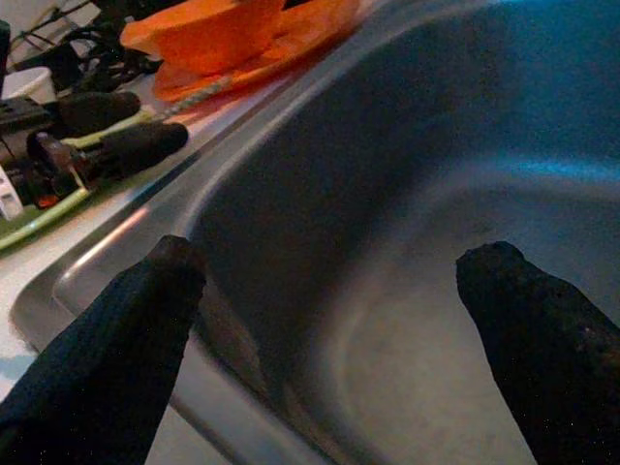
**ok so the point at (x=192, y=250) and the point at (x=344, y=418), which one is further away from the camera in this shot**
The point at (x=344, y=418).

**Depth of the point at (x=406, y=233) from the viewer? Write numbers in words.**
Thirty-six centimetres.

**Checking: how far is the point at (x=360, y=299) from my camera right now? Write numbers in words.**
Thirty-two centimetres.

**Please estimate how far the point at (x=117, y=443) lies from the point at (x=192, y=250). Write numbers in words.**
Four centimetres.

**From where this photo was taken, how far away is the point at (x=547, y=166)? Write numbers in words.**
Thirty-five centimetres.

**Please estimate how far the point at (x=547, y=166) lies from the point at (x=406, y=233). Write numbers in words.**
Fourteen centimetres.

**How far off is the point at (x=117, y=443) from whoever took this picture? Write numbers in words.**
Six centimetres.

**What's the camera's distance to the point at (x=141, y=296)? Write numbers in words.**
Seven centimetres.

